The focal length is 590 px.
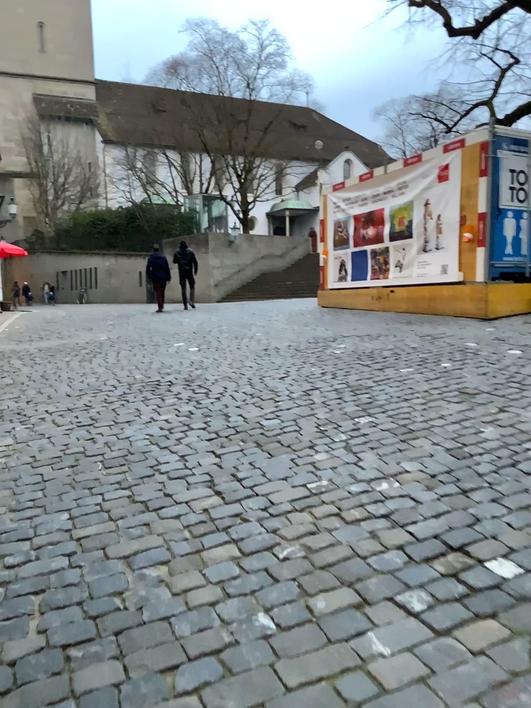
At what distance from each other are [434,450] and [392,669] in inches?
75.2

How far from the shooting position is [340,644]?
1911 millimetres

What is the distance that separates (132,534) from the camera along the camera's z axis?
106 inches

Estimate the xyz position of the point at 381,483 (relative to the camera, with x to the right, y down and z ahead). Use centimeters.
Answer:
(62, 73, 312)

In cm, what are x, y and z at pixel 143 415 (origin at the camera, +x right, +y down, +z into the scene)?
(-96, 55, 467)

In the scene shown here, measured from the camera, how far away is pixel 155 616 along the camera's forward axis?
2.09 meters

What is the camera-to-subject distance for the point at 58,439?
416 cm

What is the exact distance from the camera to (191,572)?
2357mm

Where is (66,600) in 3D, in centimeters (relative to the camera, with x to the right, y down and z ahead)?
(-74, 95, 220)

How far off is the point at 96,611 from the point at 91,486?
121 cm

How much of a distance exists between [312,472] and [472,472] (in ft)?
2.87

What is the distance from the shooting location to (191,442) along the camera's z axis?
398 cm

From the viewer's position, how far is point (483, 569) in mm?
2293

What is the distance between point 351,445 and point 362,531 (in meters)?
1.11

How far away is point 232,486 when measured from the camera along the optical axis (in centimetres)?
319

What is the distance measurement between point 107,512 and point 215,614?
3.47 ft

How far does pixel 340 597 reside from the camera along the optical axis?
85.3 inches
